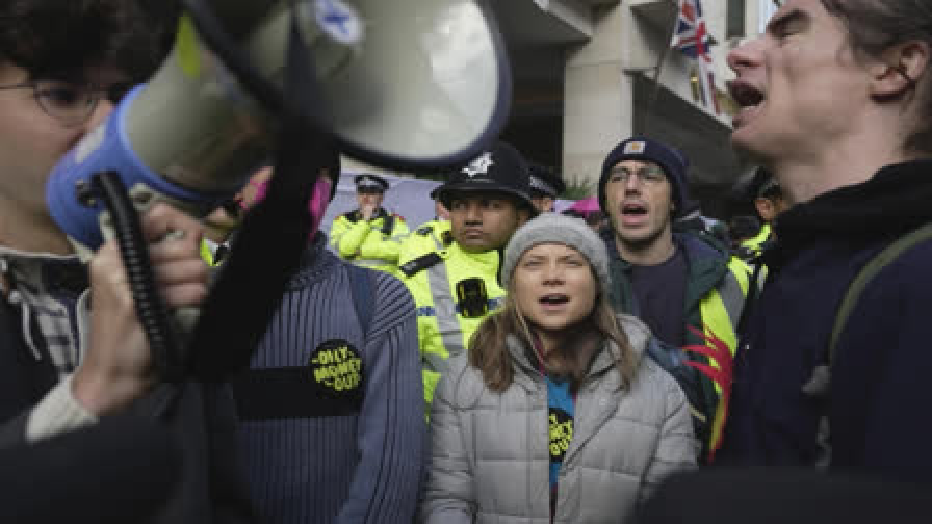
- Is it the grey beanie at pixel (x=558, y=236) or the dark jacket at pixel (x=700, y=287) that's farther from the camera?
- The dark jacket.
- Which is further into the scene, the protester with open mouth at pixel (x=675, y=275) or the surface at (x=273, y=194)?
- The protester with open mouth at pixel (x=675, y=275).
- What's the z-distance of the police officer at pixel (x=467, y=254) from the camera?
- 216 centimeters.
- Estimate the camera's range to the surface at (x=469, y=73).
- 94 centimeters.
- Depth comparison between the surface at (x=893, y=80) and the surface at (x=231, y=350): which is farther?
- The surface at (x=893, y=80).
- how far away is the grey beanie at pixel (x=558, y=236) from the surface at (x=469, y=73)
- 82 centimeters.
